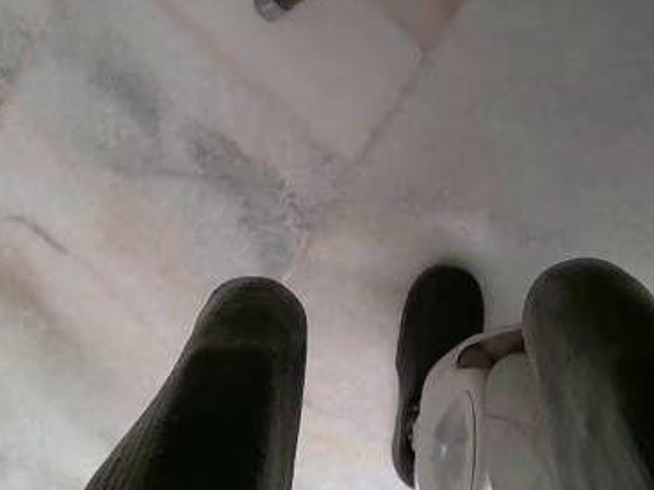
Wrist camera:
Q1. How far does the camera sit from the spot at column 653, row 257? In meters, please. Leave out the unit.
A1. 0.618

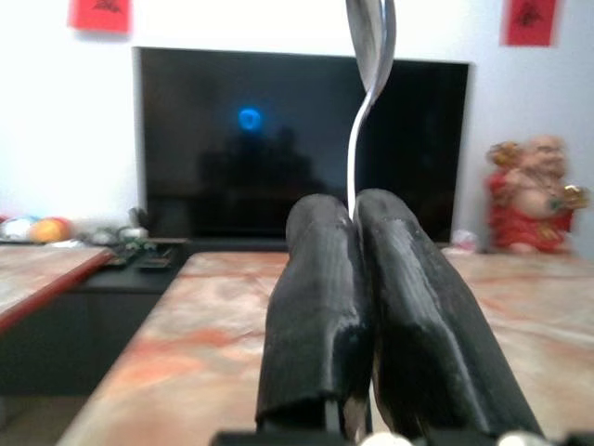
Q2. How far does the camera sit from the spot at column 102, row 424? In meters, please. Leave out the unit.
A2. 0.314

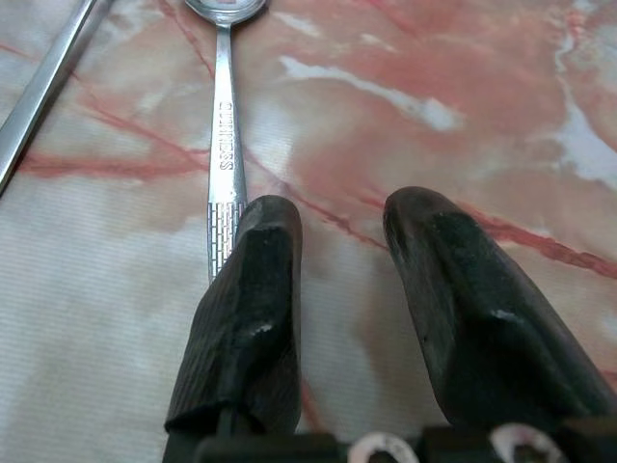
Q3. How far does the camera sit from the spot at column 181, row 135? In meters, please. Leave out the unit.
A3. 0.133

